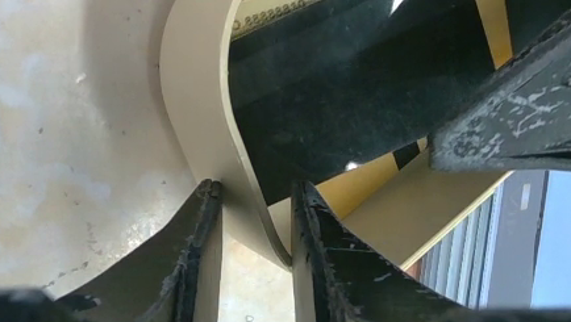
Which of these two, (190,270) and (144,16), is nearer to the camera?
(190,270)

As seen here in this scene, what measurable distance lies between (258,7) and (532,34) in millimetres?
86

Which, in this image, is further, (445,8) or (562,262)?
(562,262)

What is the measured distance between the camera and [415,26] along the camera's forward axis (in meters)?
0.171

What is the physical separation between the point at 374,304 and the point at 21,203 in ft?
0.351

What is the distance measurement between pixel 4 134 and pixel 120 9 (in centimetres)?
4.5

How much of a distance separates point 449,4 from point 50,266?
0.448 feet

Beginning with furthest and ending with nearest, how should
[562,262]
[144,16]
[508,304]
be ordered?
[562,262] → [508,304] → [144,16]

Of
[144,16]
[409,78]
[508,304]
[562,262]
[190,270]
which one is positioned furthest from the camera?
[562,262]

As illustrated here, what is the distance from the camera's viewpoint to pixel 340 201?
0.196m

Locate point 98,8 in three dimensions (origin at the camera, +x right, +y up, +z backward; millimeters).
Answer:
(-51, 41, -148)

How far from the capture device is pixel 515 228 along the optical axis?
240 millimetres

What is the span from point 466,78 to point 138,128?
101mm

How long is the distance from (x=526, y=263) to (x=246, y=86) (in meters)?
0.165

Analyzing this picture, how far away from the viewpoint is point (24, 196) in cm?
14.5

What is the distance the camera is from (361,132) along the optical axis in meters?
0.178

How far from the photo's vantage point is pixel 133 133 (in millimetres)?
160

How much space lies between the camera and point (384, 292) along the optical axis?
3.15 inches

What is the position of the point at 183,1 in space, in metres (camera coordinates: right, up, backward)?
(-0.027, 0.042, -0.147)

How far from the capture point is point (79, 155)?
152 mm

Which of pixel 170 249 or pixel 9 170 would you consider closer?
pixel 170 249

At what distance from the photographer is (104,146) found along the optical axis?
6.13 inches

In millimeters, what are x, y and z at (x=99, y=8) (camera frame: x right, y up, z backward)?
(-50, 41, -148)
